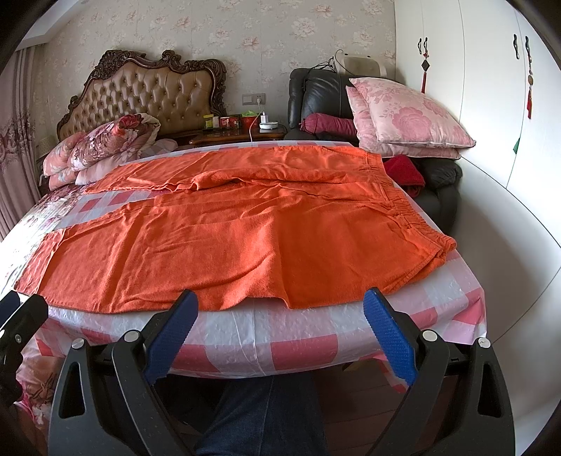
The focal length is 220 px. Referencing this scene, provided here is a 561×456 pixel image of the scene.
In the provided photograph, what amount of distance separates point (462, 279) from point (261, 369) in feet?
0.80

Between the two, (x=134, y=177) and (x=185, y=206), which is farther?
(x=134, y=177)

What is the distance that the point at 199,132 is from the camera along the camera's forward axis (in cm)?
133.0

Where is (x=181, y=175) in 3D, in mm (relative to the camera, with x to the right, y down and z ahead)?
(-188, -108, 366)

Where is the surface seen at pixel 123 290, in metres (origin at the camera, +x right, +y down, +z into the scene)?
(-0.162, 0.058, 0.173)

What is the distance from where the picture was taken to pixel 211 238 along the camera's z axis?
0.23m

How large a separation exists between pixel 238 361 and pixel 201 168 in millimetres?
368

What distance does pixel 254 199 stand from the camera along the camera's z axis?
0.29 m

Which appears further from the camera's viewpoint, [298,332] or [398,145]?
[398,145]

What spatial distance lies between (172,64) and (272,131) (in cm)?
98.8

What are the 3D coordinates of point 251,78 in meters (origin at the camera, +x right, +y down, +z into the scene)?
(-0.214, -1.099, 1.239)

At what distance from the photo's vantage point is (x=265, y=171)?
337 mm

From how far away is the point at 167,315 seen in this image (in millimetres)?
77

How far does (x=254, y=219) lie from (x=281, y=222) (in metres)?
0.03

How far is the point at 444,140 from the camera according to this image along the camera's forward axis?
0.65m

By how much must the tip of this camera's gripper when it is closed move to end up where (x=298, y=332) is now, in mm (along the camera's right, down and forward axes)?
(12, 42, 32)

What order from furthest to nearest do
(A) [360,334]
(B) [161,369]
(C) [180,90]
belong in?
1. (C) [180,90]
2. (A) [360,334]
3. (B) [161,369]

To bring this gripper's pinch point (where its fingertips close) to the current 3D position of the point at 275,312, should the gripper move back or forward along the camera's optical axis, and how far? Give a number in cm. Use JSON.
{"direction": "forward", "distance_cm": 4.5}

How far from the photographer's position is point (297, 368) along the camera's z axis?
16.0 cm

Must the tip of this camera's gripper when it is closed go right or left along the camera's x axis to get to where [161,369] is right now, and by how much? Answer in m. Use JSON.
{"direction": "left", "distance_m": 0.047}

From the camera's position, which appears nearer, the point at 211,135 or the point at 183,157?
the point at 183,157

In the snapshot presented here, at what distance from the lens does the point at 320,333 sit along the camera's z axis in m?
0.16

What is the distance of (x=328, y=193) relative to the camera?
30.0cm

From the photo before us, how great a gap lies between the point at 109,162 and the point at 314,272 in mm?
1416

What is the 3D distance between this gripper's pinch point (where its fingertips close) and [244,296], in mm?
53

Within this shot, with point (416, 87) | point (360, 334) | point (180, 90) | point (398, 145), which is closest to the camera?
point (360, 334)

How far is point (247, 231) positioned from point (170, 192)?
0.19 meters
